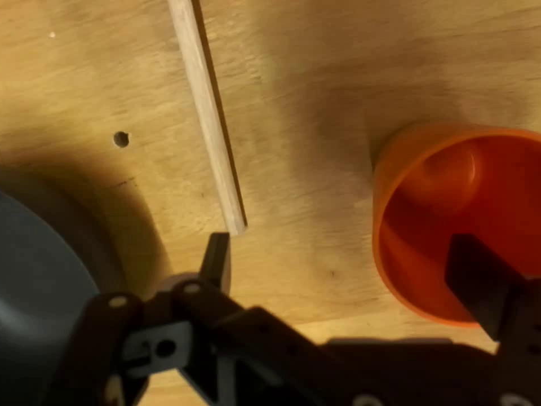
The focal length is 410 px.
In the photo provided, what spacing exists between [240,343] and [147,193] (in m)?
0.187

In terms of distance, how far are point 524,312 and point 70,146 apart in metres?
0.245

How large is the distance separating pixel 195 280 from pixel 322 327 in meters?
0.180

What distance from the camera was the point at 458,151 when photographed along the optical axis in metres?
0.223

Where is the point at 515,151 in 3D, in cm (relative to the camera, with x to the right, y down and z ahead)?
(11.2, -2.3, 19.0)

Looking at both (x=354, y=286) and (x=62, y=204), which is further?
(x=354, y=286)

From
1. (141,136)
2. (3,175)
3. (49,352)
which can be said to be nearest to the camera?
(3,175)

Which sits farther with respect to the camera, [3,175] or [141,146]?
[141,146]

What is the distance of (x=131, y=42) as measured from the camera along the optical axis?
0.743 feet

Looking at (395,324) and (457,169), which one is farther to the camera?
(395,324)

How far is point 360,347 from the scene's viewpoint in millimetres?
96

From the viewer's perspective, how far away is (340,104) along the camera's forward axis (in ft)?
0.741

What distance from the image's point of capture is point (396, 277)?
0.177 metres

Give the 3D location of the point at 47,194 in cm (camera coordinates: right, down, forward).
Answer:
(-11.8, -0.5, 21.8)

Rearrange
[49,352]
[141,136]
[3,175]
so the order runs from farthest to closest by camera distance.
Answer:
[49,352] → [141,136] → [3,175]

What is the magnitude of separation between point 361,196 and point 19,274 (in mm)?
238

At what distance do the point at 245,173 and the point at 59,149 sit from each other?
11.6cm

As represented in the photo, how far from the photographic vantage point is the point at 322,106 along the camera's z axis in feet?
0.746

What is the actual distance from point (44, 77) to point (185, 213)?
4.44 inches

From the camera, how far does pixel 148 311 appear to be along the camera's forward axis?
0.112 metres

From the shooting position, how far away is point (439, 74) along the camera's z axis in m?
0.215

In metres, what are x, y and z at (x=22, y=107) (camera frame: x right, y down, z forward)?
(-0.149, -0.057, 0.246)

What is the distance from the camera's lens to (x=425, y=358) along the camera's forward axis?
91 millimetres
